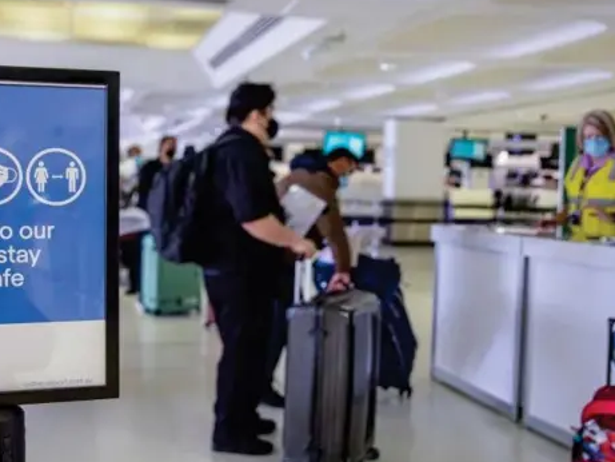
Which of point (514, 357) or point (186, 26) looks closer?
point (514, 357)

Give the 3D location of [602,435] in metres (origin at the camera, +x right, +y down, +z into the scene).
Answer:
(1.14, 0.80, 3.42)

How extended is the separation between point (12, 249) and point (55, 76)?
0.32 metres

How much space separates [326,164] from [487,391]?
5.11ft

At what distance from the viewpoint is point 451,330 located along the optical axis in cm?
522

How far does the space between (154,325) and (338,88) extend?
272 inches

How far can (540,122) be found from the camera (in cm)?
1824

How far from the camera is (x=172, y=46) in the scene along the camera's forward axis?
40.5 feet

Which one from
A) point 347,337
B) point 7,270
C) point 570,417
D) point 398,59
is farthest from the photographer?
point 398,59

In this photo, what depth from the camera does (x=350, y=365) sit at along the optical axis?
3.38m

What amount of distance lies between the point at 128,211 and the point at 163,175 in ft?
17.7

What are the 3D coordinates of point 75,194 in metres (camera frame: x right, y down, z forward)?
(-0.42, -0.07, 1.54)

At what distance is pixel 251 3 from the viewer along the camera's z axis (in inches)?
261

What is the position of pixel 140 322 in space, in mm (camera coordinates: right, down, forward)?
(-1436, 788, 7332)

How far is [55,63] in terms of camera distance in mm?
10946

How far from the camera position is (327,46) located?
8390mm

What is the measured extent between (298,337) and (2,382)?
1961 mm

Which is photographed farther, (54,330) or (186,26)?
(186,26)

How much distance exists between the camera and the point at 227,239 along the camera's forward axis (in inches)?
143

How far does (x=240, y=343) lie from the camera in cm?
364

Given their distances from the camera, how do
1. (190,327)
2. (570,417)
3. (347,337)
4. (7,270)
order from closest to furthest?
(7,270) → (347,337) → (570,417) → (190,327)

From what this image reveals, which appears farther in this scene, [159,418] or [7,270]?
[159,418]

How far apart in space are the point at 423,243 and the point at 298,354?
14.5 metres
